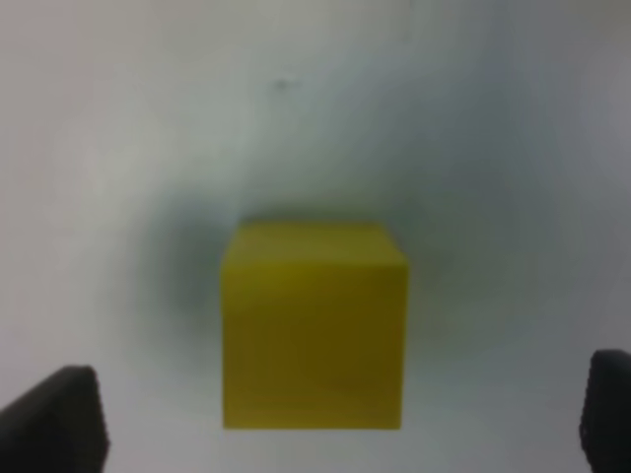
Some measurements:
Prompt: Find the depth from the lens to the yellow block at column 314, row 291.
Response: Approximately 12.7 centimeters.

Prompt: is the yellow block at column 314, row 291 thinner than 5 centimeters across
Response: Yes

